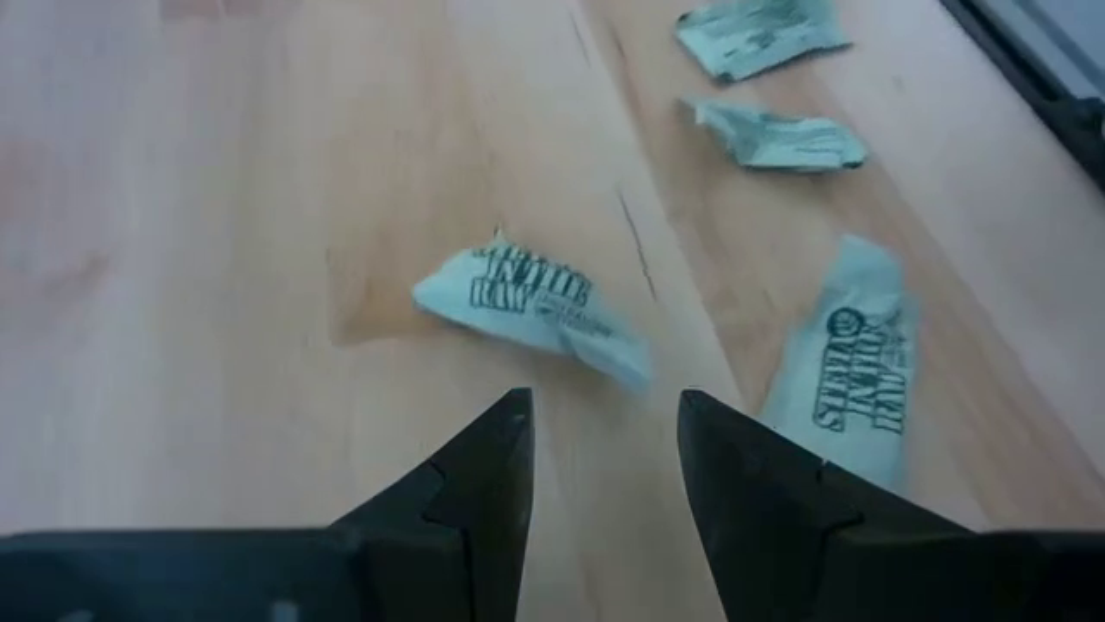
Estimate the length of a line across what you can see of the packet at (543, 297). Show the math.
Physical size ≈ 1.9 cm
Endpoints: (526, 346), (556, 263)
Size in the image = √((556 - 526)² + (346 - 263)²) = 88 px
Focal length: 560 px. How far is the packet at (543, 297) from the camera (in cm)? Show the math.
Depth = focal length · physical size / size in the image = 560 · 1.9 / 88 = 12.1 cm
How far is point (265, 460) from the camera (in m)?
0.114
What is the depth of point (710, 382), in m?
0.131
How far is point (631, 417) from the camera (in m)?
0.125
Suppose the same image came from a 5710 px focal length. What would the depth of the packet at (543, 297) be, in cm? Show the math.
Depth = focal length · physical size / size in the image = 5710 · 1.9 / 88 = 123.3 cm
